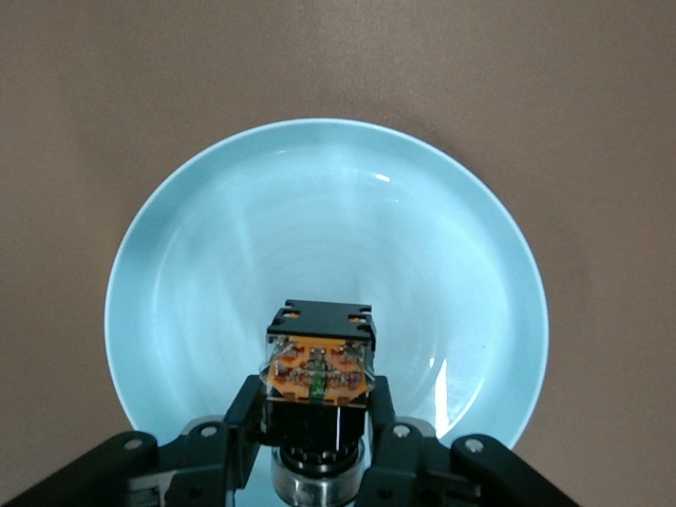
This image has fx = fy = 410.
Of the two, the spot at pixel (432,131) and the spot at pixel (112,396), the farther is the spot at pixel (112,396).
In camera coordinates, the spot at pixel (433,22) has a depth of 166 millimeters.
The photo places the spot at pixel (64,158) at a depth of 181 millimeters.
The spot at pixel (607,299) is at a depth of 184 millimeters.
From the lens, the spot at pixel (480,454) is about 104 millimeters away.
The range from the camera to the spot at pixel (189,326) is 191 millimeters.
